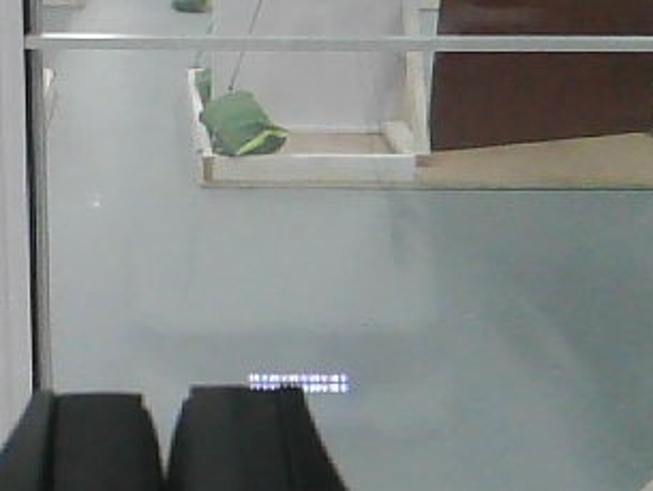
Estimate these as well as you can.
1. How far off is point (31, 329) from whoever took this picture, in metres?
Maybe 0.825 metres.
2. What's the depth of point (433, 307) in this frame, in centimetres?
88.3 centimetres from the camera.
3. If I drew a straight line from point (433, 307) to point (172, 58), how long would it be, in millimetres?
Straight line: 295 millimetres.
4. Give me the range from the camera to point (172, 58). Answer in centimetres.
Maybe 77.3 centimetres.
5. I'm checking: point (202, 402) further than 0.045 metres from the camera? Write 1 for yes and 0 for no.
1
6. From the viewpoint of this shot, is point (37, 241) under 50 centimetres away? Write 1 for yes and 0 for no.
0
